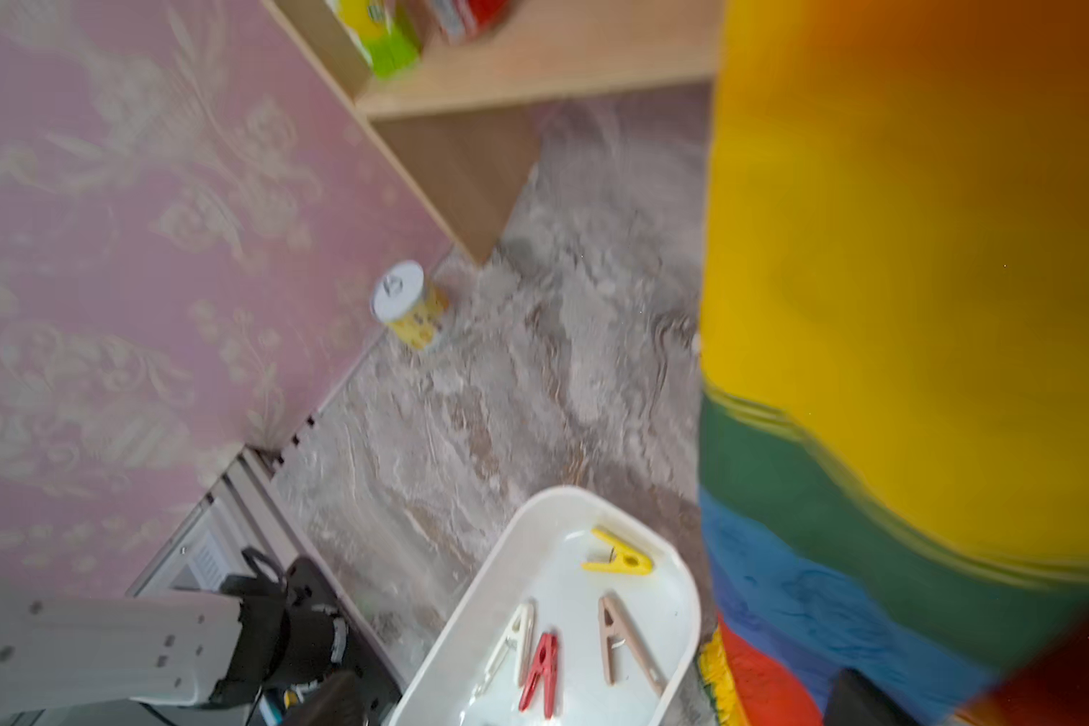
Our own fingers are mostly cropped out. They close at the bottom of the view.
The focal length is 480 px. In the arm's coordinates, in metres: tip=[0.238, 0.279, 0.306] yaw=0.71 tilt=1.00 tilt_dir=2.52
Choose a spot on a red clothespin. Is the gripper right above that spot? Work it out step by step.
Red clothespin: pixel (544, 658)
Spot straight below the gripper: (734, 704)
Error right in the image ≈ -0.145 m
Error up in the image ≈ 0.029 m
Image right, in the arm's axes = (cos(yaw), sin(yaw)) = (cos(0.71), sin(0.71)) = (0.758, 0.652)
Image up, in the arm's axes = (-sin(yaw), cos(yaw)) = (-0.652, 0.758)
Move = error right · image right + error up · image up = -0.145 · (0.758, 0.652) + 0.029 · (-0.652, 0.758) = (-0.129, -0.073) m
Goal = tip + move = (0.238, 0.279) + (-0.129, -0.073) = (0.109, 0.206) m
Length of the move = √((-0.129)² + (-0.073)²) = 0.148 m
Lined up (within 0.02 m)? 0.148 ≥ 0.02, so no
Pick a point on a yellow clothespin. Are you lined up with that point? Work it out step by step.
Yellow clothespin: pixel (626, 559)
Spot straight below the gripper: (734, 704)
Error right in the image ≈ -0.072 m
Error up in the image ≈ 0.097 m
Image right, in the arm's axes = (cos(yaw), sin(yaw)) = (cos(0.71), sin(0.71)) = (0.758, 0.652)
Image up, in the arm's axes = (-sin(yaw), cos(yaw)) = (-0.652, 0.758)
Move = error right · image right + error up · image up = -0.072 · (0.758, 0.652) + 0.097 · (-0.652, 0.758) = (-0.118, 0.027) m
Goal = tip + move = (0.238, 0.279) + (-0.118, 0.027) = (0.120, 0.306) m
Length of the move = √((-0.118)² + 0.027²) = 0.121 m
Lined up (within 0.02 m)? 0.121 ≥ 0.02, so no
